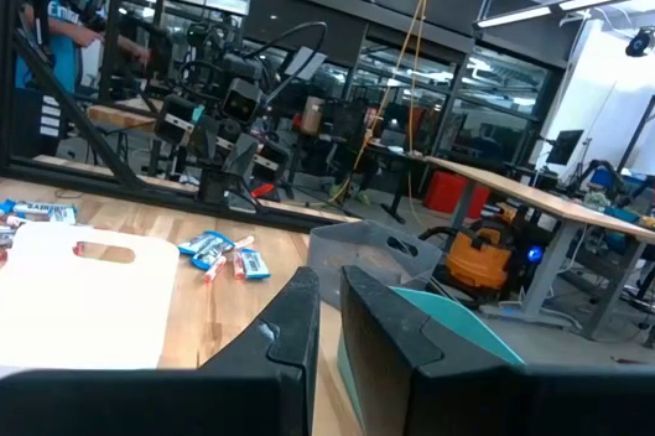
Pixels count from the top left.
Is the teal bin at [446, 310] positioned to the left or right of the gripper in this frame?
right
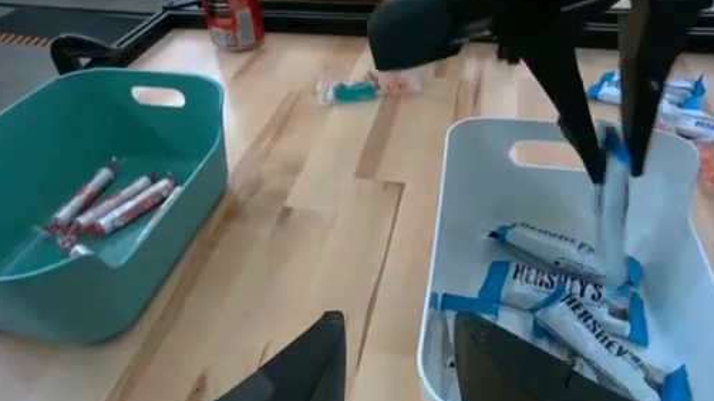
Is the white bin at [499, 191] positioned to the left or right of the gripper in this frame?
right
